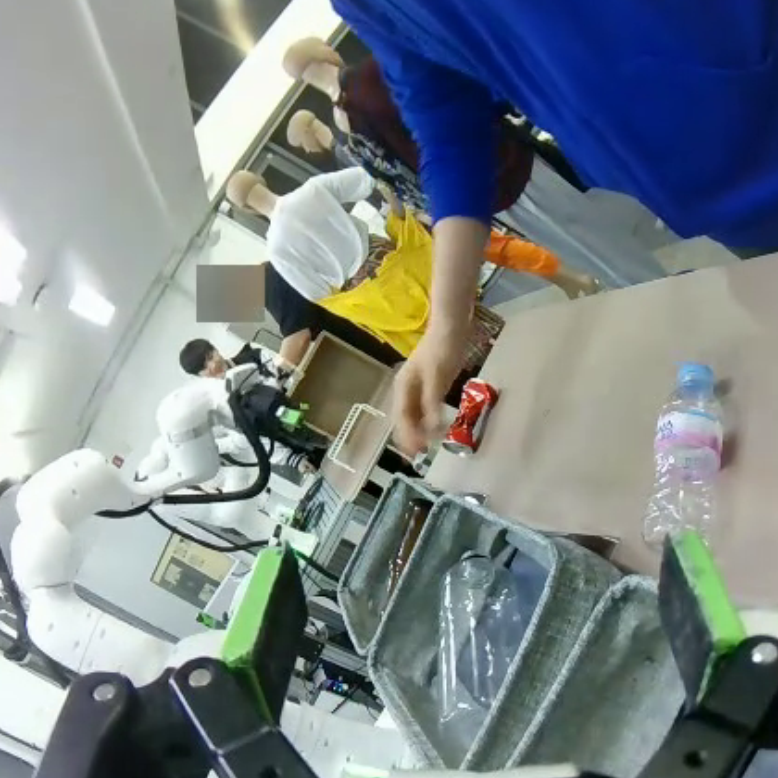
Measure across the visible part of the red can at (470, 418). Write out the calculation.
Physical span ≈ 12.0 cm
Opposite edges: (458, 452), (484, 383)
Span in pixels = √((484 − 458)² + (452 − 383)²) = 74 px
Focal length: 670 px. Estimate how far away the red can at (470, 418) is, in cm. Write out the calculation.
Depth = focal length × physical span ÷ span in pixels = 670 × 12.0 ÷ 74 = 108.6 cm
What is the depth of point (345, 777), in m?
0.92
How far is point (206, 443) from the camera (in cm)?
120.2
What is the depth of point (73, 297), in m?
3.62
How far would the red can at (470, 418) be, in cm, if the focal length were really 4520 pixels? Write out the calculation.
Depth = focal length × physical span ÷ span in pixels = 4520 × 12.0 ÷ 74 = 733.0 cm
